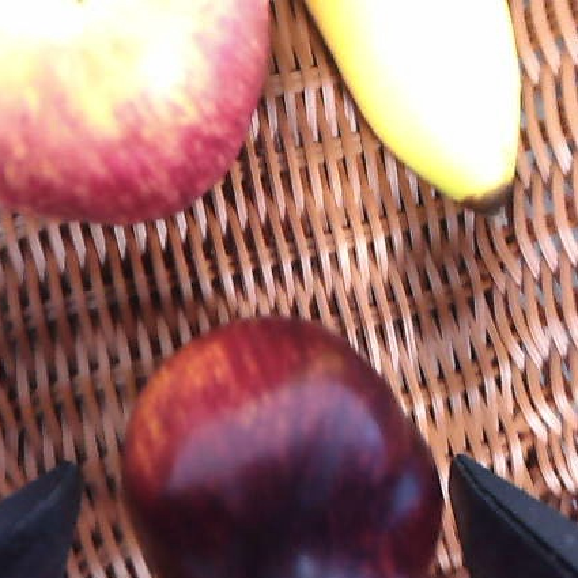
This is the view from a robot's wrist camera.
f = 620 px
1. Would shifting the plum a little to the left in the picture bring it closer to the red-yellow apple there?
Yes.
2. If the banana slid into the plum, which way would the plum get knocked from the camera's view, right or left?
Left.
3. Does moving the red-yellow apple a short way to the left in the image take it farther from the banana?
Yes.
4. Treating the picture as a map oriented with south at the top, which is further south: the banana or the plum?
The banana.
